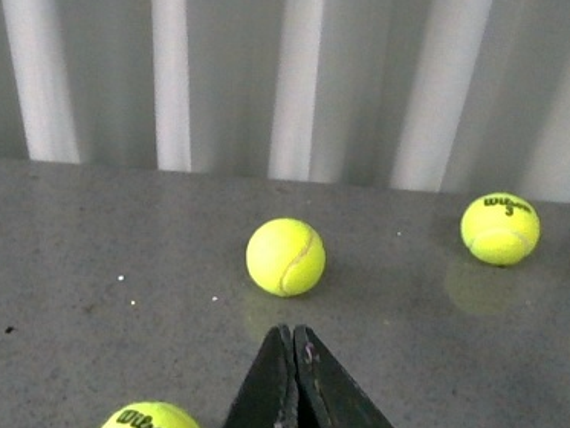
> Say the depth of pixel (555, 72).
0.672 m.
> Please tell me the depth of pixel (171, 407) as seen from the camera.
0.349 m.
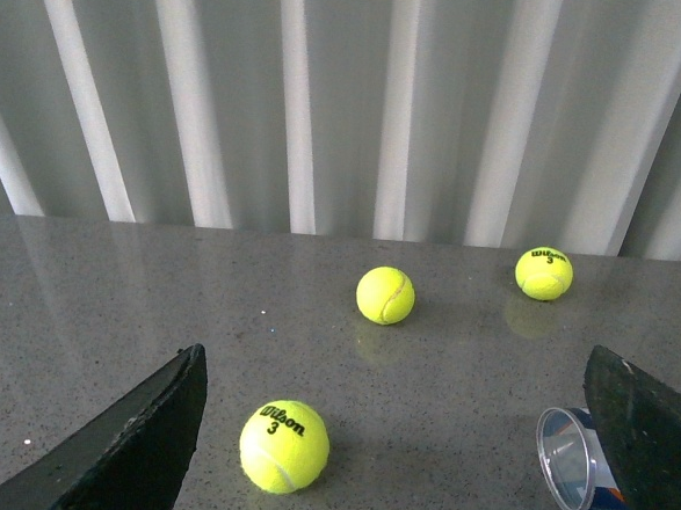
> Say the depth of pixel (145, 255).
0.657 m.
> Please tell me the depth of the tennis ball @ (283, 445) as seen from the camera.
0.327 m.
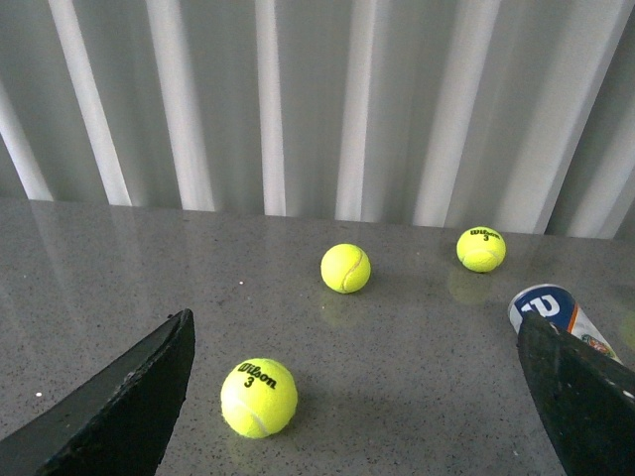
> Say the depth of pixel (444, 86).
0.604 m.
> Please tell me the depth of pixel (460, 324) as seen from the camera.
0.499 m.
